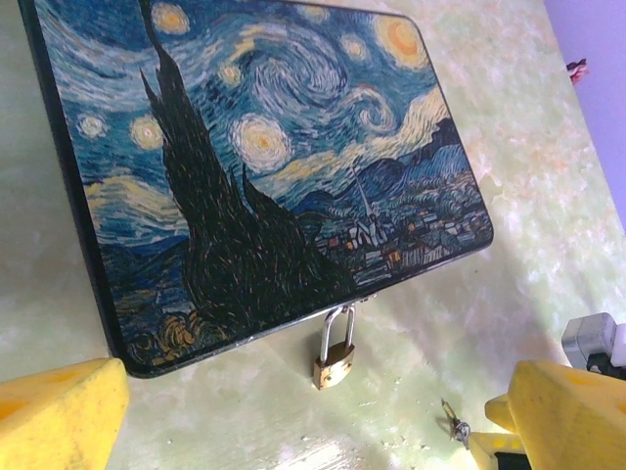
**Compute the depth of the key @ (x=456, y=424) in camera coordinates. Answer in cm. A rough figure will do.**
32 cm

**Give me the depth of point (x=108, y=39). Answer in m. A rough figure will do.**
0.17 m

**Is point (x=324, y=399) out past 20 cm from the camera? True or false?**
true

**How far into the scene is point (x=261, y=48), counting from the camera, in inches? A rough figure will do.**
8 in

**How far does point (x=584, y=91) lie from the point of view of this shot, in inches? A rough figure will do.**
25 in

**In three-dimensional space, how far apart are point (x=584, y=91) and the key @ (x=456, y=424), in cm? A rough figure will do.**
61 cm

